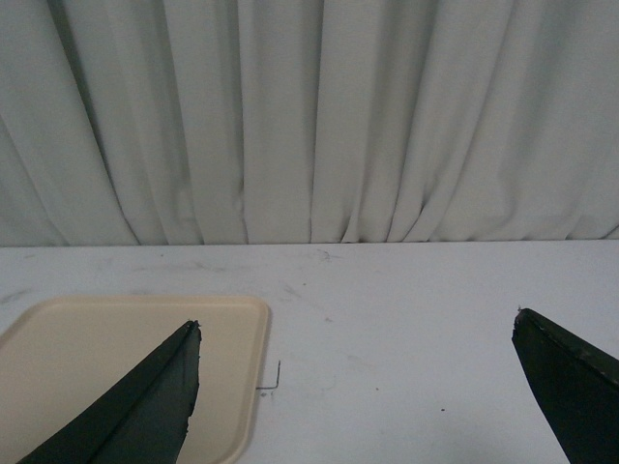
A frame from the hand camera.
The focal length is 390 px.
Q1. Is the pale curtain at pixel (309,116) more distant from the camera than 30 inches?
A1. no

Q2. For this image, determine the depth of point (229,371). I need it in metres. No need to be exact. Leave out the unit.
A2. 0.41

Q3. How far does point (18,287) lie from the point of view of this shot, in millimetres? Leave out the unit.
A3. 540

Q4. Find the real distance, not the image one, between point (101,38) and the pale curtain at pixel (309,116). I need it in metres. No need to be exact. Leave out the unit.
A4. 0.26

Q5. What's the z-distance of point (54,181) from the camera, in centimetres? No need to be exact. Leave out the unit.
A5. 54

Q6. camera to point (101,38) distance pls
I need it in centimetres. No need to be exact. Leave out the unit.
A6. 44

